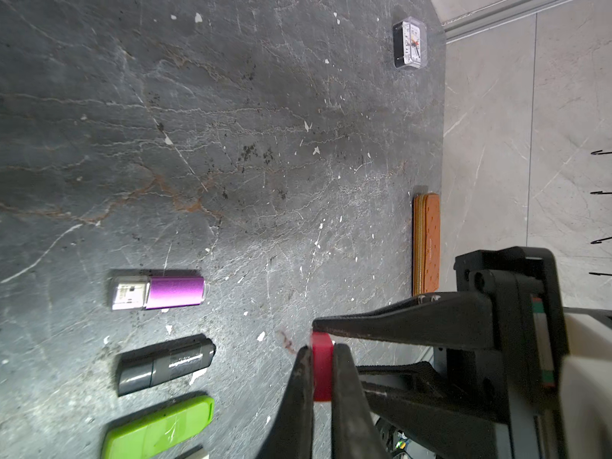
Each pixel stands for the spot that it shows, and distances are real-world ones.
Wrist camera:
Between pixel (x=113, y=306) and pixel (x=196, y=300), how far is it? No need to be exact.
Answer:
42 mm
What's the 3D distance pixel (x=349, y=54) to pixel (x=368, y=193)? No need to be exact.
Answer:
159 mm
the depth at pixel (x=274, y=133)? No need to be exact.
Answer:
217 mm
From the camera's point of view, which is nearer: pixel (x=368, y=193) or pixel (x=349, y=54)?
Answer:
pixel (x=349, y=54)
What depth would a depth sensor at the camera report for pixel (x=113, y=306)? No need to be exact.
Answer:
140 mm
I want the one farther from the camera, pixel (x=438, y=112) or pixel (x=477, y=425).
Answer:
pixel (x=438, y=112)
depth of pixel (x=196, y=300)
No need to be exact.
Answer:
169 mm
